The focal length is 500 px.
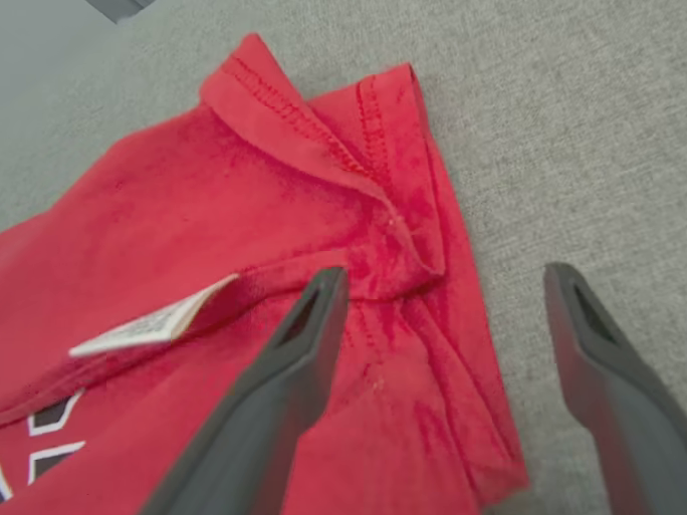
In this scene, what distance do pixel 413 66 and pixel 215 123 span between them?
6.9 cm

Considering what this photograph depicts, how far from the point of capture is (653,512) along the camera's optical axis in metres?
0.06

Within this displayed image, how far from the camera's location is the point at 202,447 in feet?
0.23

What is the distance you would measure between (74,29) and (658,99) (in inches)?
29.53

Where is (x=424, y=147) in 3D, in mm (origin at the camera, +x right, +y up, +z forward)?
(23, 32, 141)

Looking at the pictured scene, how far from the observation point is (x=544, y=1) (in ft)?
0.50

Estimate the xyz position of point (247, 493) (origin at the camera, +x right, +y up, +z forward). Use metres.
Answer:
(-0.012, -0.030, 0.067)

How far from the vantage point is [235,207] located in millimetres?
161

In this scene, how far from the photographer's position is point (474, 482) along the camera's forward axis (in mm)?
110

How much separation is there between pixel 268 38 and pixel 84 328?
0.14 m

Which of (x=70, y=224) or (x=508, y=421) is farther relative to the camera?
(x=70, y=224)

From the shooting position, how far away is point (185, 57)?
0.834 feet

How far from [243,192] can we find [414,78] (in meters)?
0.06

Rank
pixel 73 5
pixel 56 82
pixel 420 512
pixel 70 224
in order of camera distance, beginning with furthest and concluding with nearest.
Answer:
1. pixel 73 5
2. pixel 56 82
3. pixel 70 224
4. pixel 420 512

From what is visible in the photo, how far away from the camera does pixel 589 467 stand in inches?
3.99

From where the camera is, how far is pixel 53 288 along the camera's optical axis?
193 millimetres

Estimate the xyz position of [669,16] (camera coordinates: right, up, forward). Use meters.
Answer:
(0.094, 0.070, 0.127)

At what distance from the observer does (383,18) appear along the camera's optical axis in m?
0.19

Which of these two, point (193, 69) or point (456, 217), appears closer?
point (456, 217)

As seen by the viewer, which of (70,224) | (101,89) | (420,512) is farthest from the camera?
(101,89)

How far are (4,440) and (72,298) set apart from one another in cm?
5.8

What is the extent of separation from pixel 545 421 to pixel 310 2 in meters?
0.20
